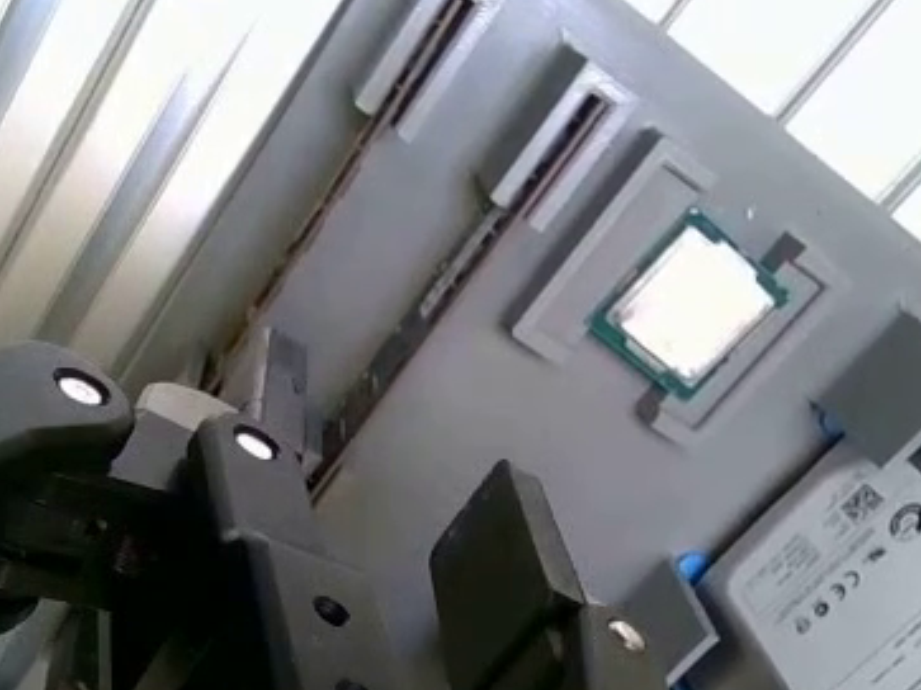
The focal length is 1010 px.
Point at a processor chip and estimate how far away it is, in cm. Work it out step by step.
Position in the image: (696, 295)
Endpoints: (635, 365), (739, 254)
Span in the image = sqrt((739 - 635)**2 + (365 - 254)**2) = 152 px
Physical span ~ 3.6 cm
Distance = focal length * physical span / span in the image = 1010 * 3.6 / 152 = 23.9 cm
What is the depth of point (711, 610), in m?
0.28
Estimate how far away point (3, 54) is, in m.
0.23
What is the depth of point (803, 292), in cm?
24.9
